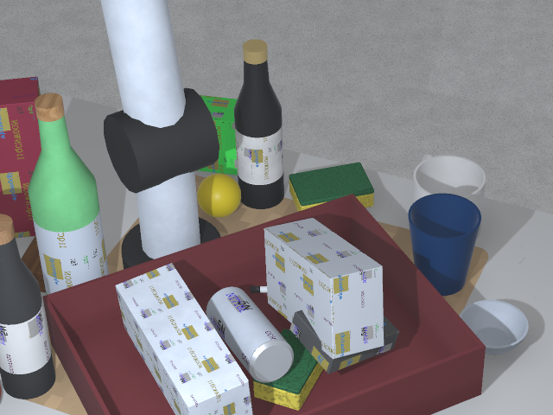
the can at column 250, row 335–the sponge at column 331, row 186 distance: 0.34 meters
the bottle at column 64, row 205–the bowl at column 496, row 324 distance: 0.52 meters
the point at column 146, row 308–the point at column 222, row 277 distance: 0.19 meters
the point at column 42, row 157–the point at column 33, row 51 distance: 2.17 meters
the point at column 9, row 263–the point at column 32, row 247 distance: 0.26 meters
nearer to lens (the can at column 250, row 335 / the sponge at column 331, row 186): The can
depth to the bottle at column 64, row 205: 1.52 meters
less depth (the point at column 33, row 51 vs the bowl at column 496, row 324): The bowl at column 496, row 324
